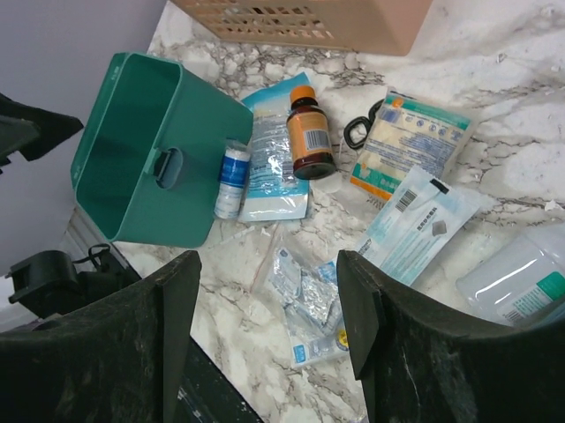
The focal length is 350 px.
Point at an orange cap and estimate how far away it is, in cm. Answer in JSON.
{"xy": [303, 92], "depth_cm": 37.6}
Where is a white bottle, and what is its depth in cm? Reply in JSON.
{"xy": [521, 279], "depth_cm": 22.0}
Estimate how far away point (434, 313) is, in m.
0.078
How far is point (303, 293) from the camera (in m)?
0.332
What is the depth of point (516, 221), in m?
0.263
